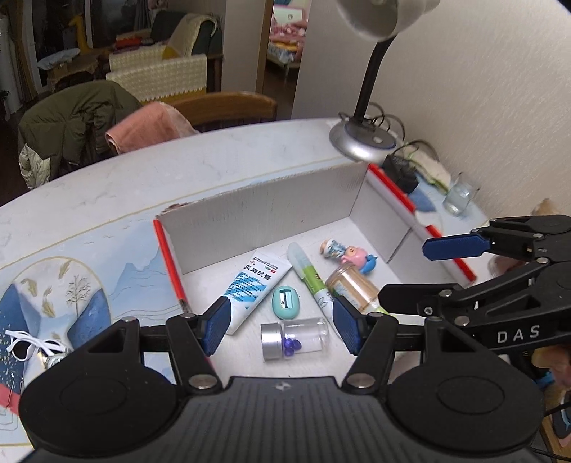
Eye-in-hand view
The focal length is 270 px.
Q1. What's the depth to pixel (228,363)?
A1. 26.4 centimetres.

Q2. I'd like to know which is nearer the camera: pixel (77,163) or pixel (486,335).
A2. Pixel (486,335).

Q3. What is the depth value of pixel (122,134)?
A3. 48.6 centimetres.

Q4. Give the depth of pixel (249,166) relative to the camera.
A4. 48.8 centimetres.

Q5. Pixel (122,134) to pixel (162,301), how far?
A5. 41.1 centimetres.

